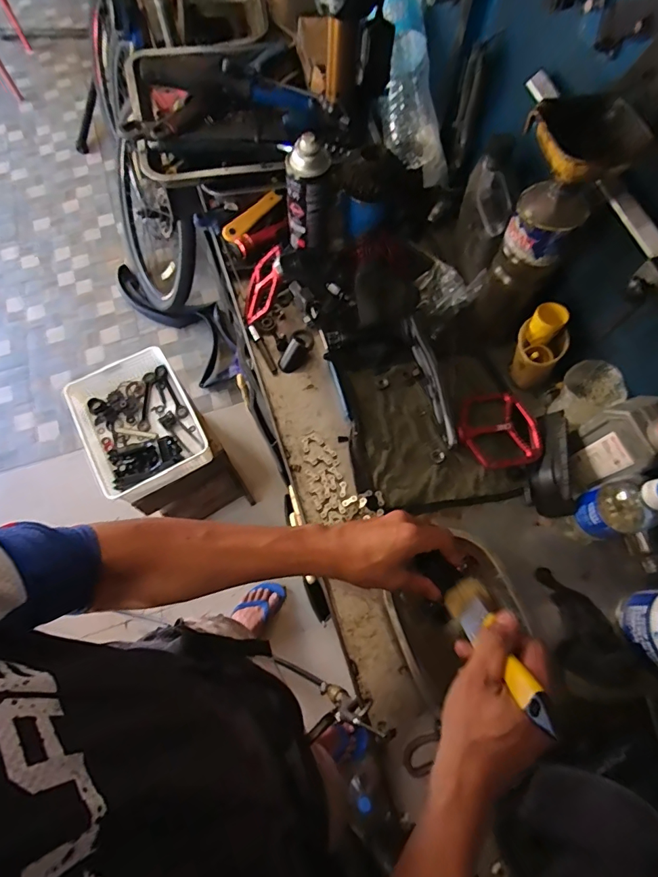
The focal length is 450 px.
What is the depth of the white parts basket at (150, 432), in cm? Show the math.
Opposite edges: (109, 364), (163, 488)
True span: about 32.6 cm
Apparent span = sqrt((163 - 109)^2 + (488 - 364)^2) = 135 px
Depth = focal length * true span / apparent span = 450 * 32.6 / 135 = 108.7 cm
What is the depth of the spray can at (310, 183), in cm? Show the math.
Opposite edges: (308, 132), (306, 248)
True span: about 17.4 cm
Apparent span = sqrt((308 - 306)^2 + (248 - 132)^2) = 116 px
Depth = focal length * true span / apparent span = 450 * 17.4 / 116 = 67.5 cm
